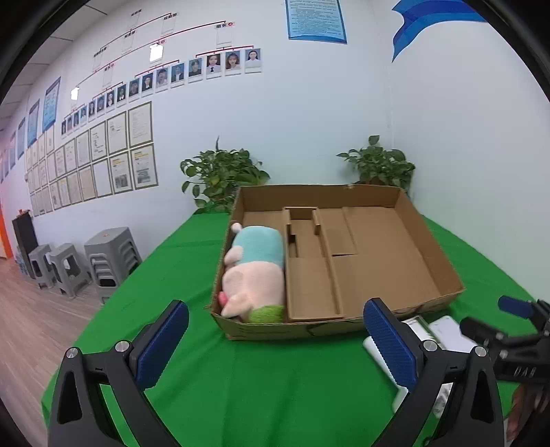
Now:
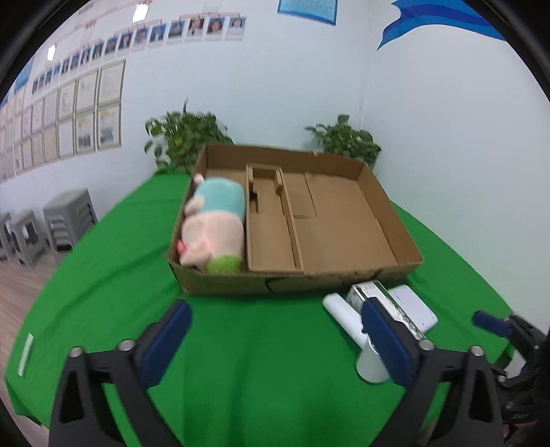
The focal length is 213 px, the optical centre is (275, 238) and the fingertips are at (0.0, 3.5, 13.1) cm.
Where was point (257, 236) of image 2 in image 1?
[297, 282]
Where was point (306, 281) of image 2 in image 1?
[347, 324]
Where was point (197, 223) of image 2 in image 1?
[236, 274]
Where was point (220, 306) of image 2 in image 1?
[263, 351]
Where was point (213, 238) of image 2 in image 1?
[253, 290]
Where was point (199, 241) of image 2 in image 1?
[240, 293]
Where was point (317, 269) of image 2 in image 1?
[357, 312]
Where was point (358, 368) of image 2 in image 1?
[394, 406]
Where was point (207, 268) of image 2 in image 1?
[249, 319]
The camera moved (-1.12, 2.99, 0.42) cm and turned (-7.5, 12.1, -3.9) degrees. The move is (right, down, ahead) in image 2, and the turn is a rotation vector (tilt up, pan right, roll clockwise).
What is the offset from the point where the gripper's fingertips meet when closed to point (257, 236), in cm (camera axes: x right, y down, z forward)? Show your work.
Match in image 1: (297, 282)
Lens distortion: too large to triangulate
Estimated depth ≈ 36.4 cm
Right of the camera = (x − centre x) × depth ÷ focal length = (257 − 275) × 36.4 ÷ 213 = -3.1 cm
Down from the camera = (y − centre y) × depth ÷ focal length = (236 − 238) × 36.4 ÷ 213 = -0.3 cm
From the fingertips = (right, down, depth) − fingertips = (-3.1, -0.3, 36.4) − (0.0, 3.5, 13.1) = (-3.1, -3.8, 23.3) cm
Between the fingers? no
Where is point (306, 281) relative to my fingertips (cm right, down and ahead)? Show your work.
Match in image 1: (347, 324)
Lens distortion: too large to triangulate
Estimated depth ≈ 31.3 cm
Right of the camera ≈ 4.8 cm
Down from the camera ≈ 6.4 cm
From the fingertips = (right, down, depth) − fingertips = (4.8, 6.4, 31.3) − (0.0, 3.5, 13.1) = (4.8, 2.9, 18.2) cm
Between the fingers? no
